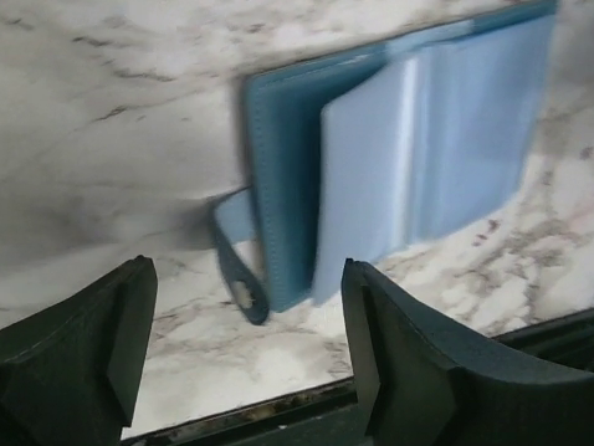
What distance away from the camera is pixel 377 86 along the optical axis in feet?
0.56

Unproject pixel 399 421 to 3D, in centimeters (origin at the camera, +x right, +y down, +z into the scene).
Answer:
(1.8, 3.5, 8.7)

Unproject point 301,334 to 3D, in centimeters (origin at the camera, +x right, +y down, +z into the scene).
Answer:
(0.2, 5.4, 23.9)

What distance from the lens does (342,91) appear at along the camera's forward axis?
0.17 metres

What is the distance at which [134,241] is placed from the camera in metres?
0.16

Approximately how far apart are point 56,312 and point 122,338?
0.059 ft

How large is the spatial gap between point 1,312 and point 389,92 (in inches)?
5.95

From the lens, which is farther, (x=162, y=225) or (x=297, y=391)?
(x=297, y=391)

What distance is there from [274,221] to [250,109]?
46 millimetres

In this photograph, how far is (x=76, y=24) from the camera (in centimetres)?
12.3

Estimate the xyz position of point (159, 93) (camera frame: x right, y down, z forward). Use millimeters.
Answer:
(-42, -39, 144)

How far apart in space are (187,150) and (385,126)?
0.247 feet

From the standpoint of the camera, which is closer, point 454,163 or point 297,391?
point 454,163

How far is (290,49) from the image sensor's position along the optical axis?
0.16 metres

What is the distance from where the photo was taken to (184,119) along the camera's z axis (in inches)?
6.02

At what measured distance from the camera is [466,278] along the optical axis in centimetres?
29.7

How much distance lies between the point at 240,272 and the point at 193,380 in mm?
81

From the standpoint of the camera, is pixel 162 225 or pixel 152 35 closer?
pixel 152 35

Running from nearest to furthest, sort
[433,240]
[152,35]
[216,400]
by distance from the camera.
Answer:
1. [152,35]
2. [216,400]
3. [433,240]

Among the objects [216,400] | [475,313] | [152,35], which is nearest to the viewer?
[152,35]

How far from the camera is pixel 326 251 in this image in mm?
198

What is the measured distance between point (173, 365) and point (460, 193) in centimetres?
15.0

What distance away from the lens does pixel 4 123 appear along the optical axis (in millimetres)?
125
